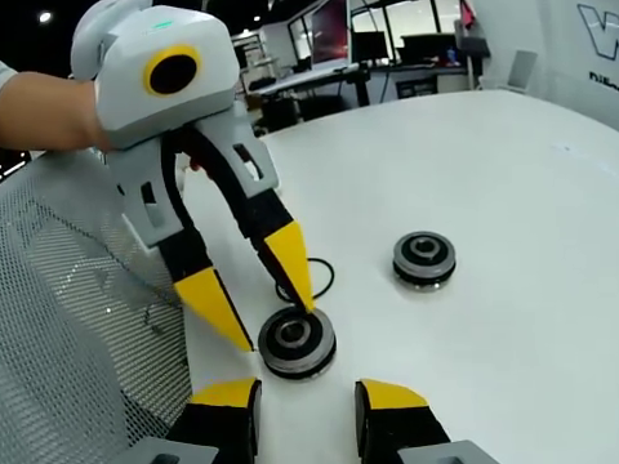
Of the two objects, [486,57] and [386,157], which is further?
[486,57]

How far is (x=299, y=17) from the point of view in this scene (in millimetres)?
3841

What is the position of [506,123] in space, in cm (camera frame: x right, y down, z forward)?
(40.4, -23.1, 42.4)

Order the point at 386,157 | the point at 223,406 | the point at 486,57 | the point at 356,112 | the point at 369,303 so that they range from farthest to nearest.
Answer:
1. the point at 486,57
2. the point at 356,112
3. the point at 386,157
4. the point at 369,303
5. the point at 223,406

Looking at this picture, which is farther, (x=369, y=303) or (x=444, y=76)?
(x=444, y=76)

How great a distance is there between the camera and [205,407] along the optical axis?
0.243ft

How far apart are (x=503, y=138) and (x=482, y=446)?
0.45 meters

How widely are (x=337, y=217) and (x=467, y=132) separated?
0.32m

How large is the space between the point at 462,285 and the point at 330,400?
0.363 ft

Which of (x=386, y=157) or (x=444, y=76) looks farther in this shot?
(x=444, y=76)

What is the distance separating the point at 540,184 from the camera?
0.23 m

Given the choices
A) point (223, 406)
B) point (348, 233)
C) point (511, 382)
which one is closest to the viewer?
point (223, 406)

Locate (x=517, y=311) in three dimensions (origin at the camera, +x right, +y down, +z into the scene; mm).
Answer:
(131, 48, 129)

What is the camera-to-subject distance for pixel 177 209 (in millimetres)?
127

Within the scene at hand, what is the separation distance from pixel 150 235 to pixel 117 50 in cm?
9.0

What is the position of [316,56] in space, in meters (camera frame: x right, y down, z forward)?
(0.024, -0.587, 0.774)

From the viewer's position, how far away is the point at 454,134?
390mm

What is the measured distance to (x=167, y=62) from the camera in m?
0.09

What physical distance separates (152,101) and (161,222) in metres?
0.06

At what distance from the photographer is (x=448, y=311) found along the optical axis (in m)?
0.15

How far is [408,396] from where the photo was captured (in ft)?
0.27

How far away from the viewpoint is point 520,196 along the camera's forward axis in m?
0.22

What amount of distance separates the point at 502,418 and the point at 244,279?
0.20 meters
